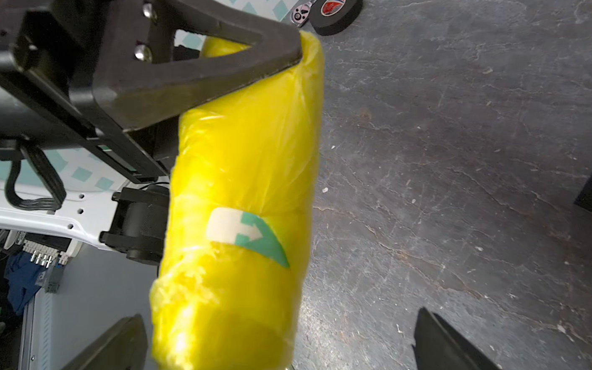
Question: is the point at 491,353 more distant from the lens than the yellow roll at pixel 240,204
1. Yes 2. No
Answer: 1

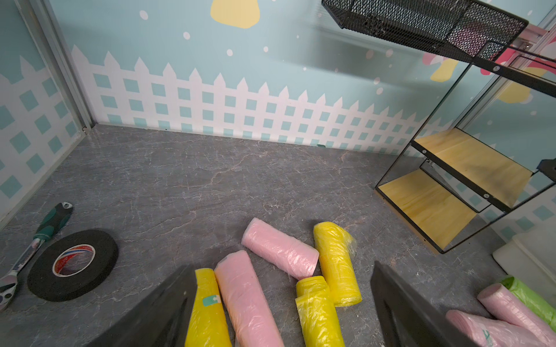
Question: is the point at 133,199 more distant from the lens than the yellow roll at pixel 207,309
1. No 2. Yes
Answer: 2

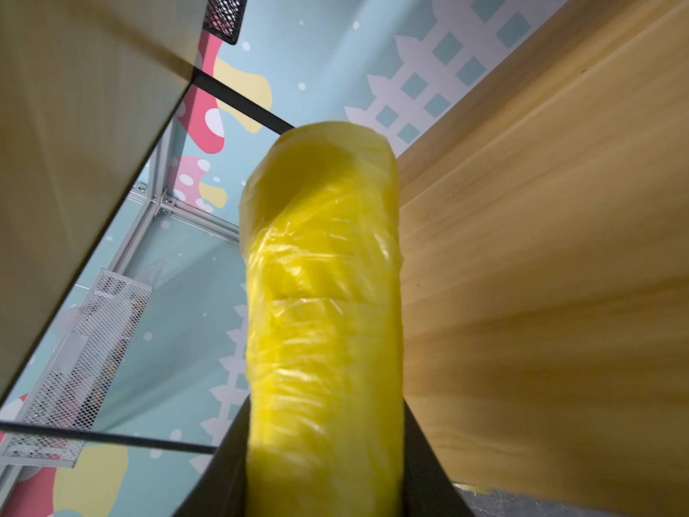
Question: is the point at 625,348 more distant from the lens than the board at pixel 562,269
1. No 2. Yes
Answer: 1

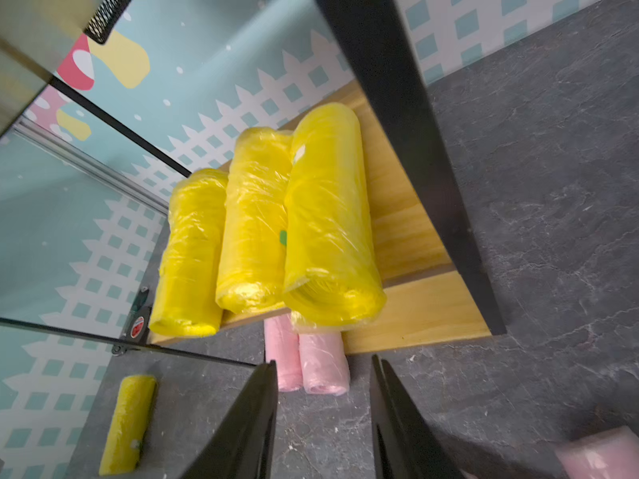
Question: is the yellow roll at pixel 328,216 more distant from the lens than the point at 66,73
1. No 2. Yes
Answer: 1

